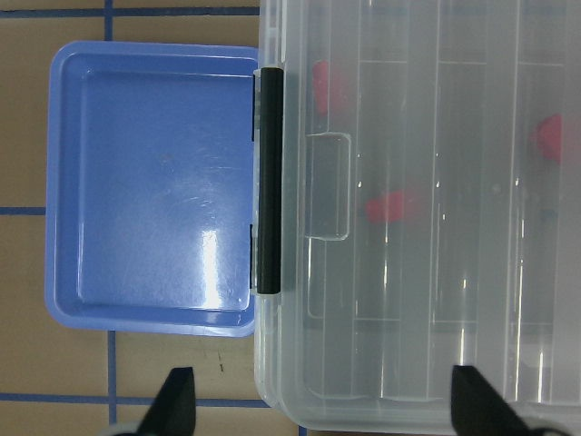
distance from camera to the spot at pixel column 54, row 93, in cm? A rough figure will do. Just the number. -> 49
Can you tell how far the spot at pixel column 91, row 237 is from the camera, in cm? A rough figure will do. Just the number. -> 51
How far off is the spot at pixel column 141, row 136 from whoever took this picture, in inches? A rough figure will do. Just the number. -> 20
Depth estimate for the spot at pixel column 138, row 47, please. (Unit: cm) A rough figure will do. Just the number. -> 48
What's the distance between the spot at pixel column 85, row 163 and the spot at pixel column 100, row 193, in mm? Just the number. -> 39
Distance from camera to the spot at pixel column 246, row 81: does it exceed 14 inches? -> Yes.
